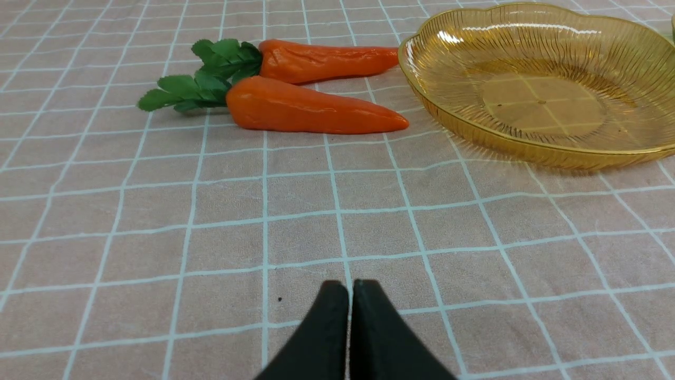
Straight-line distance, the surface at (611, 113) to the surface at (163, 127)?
roughly 37.3 cm

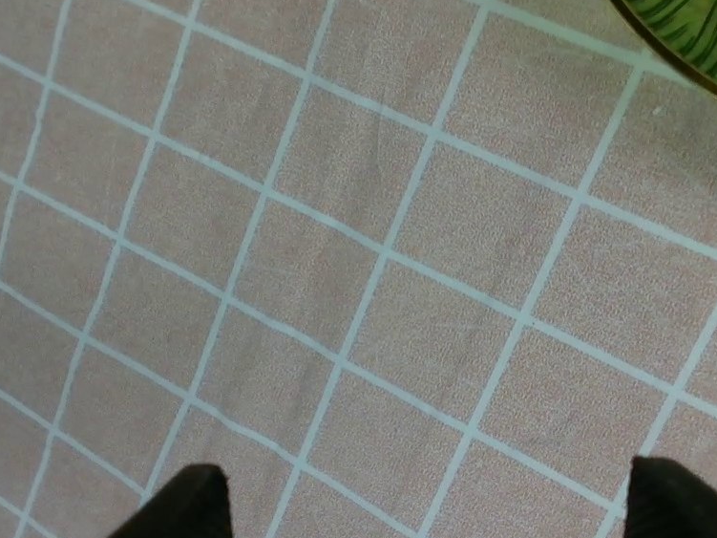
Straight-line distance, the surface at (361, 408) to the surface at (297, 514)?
roughly 4.5 cm

